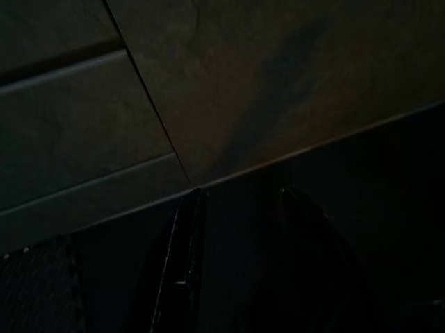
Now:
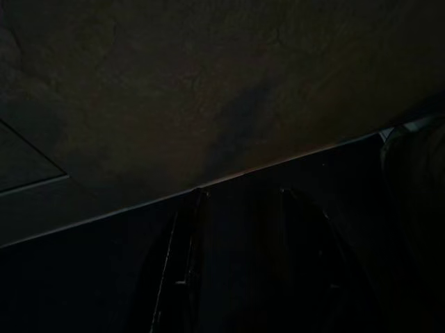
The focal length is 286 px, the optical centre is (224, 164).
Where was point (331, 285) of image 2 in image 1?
on the gripper
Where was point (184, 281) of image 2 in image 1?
on the gripper
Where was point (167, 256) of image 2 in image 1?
on the gripper
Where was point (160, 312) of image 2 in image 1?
on the gripper
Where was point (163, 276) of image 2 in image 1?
on the gripper
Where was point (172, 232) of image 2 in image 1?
on the gripper
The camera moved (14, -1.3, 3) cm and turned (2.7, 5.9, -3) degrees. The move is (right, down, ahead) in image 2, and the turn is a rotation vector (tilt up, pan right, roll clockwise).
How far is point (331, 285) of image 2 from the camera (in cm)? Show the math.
Match in image 1: it moves with the camera, so can't triangulate
Depth by eye ≈ 6.9 cm
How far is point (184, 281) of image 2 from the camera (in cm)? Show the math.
Match in image 1: it moves with the camera, so can't triangulate
Depth by eye ≈ 7.1 cm
